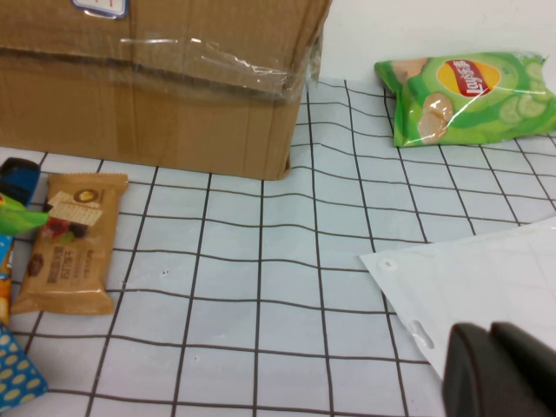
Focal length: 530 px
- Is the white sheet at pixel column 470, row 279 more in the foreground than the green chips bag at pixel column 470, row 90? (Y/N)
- Y
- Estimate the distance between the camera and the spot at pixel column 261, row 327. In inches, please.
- 14.4 in
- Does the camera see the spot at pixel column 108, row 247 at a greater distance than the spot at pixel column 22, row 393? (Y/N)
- Y
